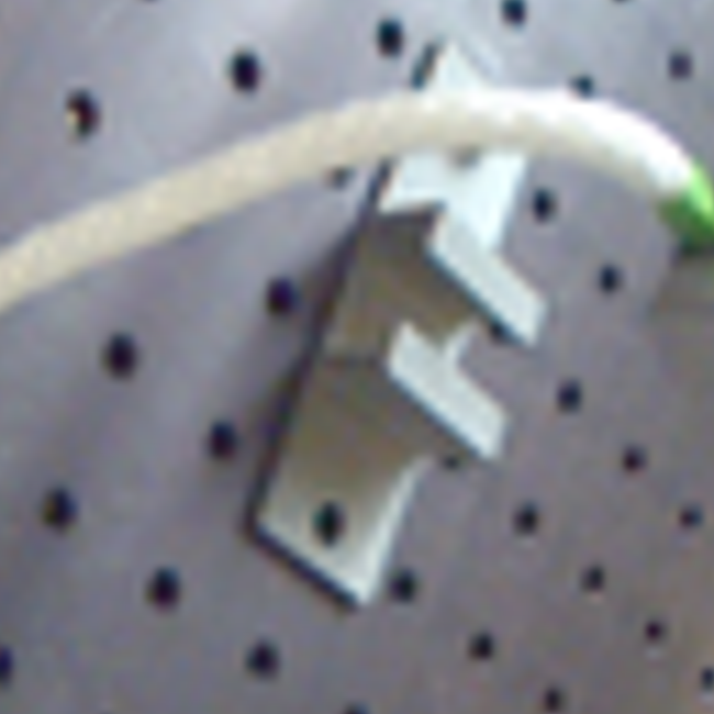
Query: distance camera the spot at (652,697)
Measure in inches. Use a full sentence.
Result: The distance between the lens and the spot at (652,697) is 11 in.
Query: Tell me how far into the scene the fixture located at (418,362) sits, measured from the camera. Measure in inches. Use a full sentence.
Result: Relative to the camera, the fixture located at (418,362) sits at a depth of 8 in.
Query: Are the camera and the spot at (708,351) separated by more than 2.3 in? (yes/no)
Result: yes
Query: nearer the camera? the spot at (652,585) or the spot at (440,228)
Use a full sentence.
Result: Between the spot at (652,585) and the spot at (440,228), the lens is nearest to the spot at (440,228).
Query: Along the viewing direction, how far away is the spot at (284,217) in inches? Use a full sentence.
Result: The picture puts the spot at (284,217) at a depth of 9 in.
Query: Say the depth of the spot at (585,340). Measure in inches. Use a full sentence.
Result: The spot at (585,340) has a depth from the camera of 11 in.
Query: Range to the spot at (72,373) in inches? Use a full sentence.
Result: The z-distance from the camera to the spot at (72,373) is 8 in.
